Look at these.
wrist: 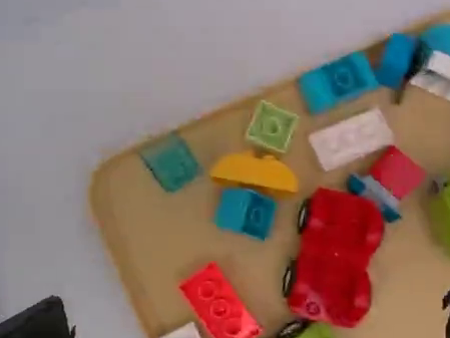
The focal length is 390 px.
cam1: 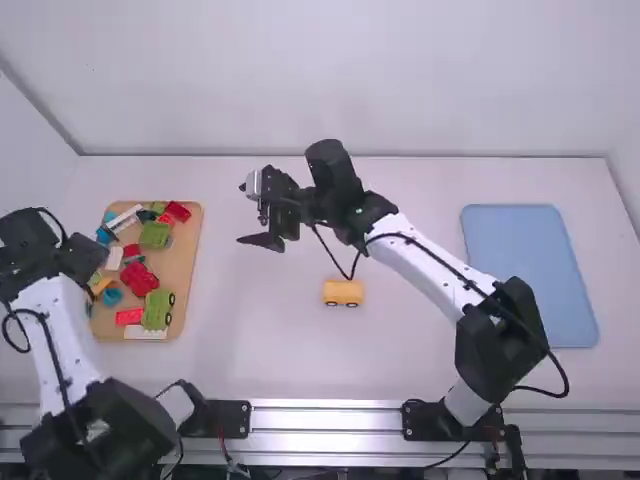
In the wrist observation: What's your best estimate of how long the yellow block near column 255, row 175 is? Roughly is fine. About 6 cm
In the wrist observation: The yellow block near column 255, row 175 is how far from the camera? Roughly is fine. About 29 cm
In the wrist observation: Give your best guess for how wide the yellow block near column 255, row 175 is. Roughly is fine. About 2 cm
